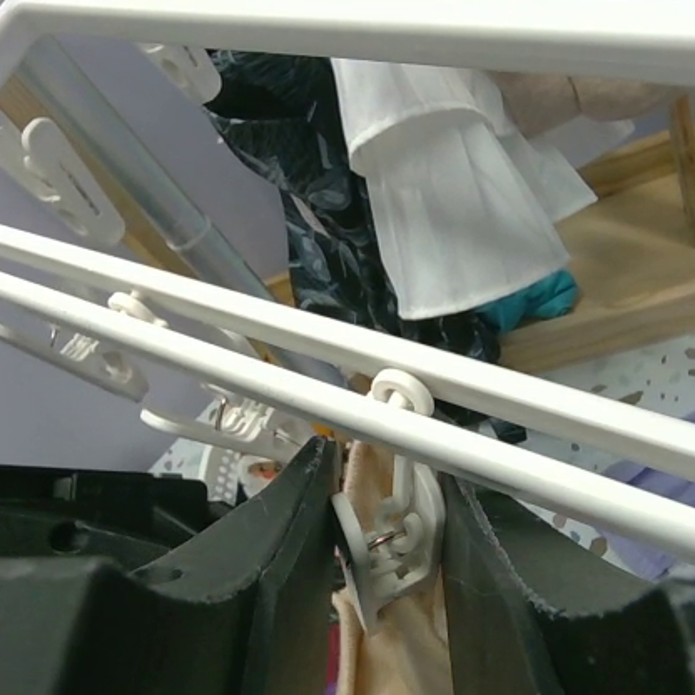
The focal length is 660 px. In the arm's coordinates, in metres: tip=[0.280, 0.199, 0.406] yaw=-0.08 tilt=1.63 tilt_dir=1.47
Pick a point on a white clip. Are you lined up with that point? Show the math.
White clip: at (37, 156)
Going straight down, the gripper lands at: (388, 453)
Offset right in the image ≈ -0.097 m
Offset up in the image ≈ 0.110 m
Image right, in the arm's axes = (cos(yaw), sin(yaw)) = (cos(-0.08), sin(-0.08)) = (0.997, -0.080)
Image up, in the arm's axes = (-sin(yaw), cos(yaw)) = (0.080, 0.997)
Move = offset right × image right + offset up × image up = -0.097 × (0.997, -0.080) + 0.110 × (0.080, 0.997) = (-0.088, 0.117) m
New position = tip + move = (0.280, 0.199) + (-0.088, 0.117) = (0.192, 0.316) m
Distance to move = √((-0.088)² + 0.117²) = 0.146 m
Lined up (within 0.02 m)? 0.146 ≥ 0.02, so no
